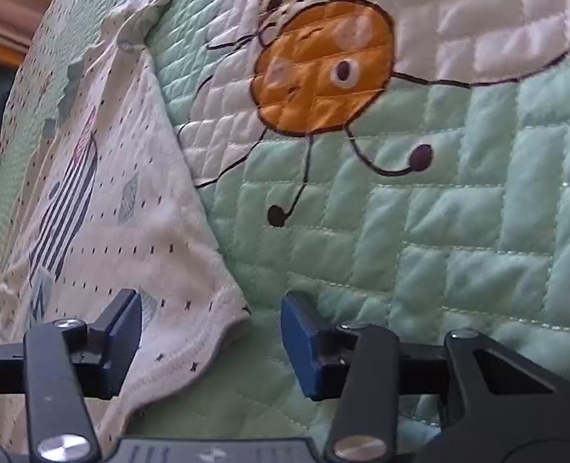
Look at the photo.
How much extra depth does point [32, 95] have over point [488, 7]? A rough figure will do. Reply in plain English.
93 cm.
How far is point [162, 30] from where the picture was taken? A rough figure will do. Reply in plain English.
I'd estimate 34 cm.
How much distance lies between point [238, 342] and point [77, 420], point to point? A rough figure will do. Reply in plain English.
It comes to 12 cm.
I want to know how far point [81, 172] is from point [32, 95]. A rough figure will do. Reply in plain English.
Straight line: 82 cm.
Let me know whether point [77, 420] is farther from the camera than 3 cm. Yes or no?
yes
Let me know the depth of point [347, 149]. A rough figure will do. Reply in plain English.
Point [347, 149] sits about 16 cm away.
